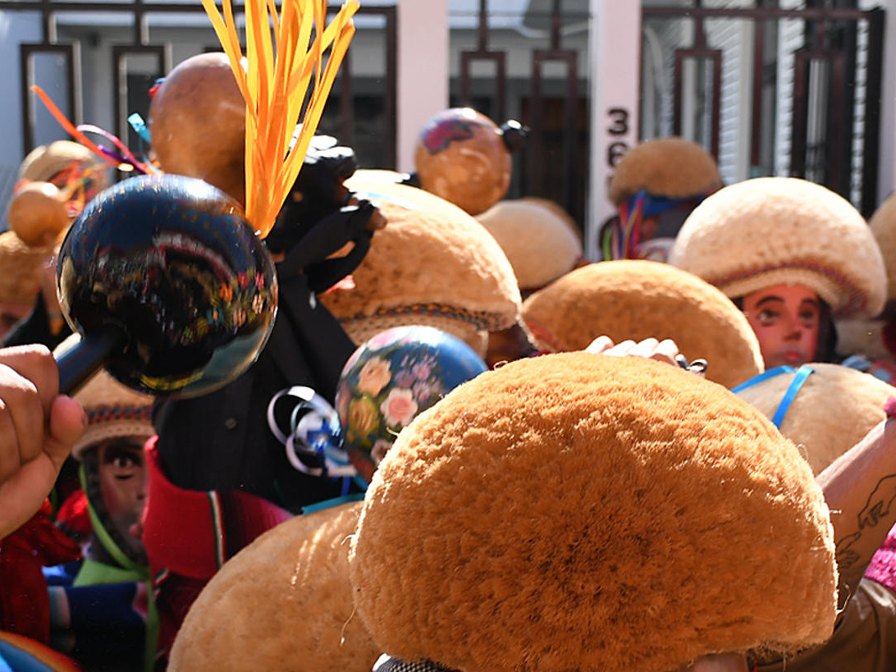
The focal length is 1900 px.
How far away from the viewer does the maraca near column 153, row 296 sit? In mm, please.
Approximately 1133 millimetres
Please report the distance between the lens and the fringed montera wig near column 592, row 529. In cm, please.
Approximately 126.4 centimetres
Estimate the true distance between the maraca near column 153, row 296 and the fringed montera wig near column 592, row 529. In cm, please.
Approximately 32.7 centimetres
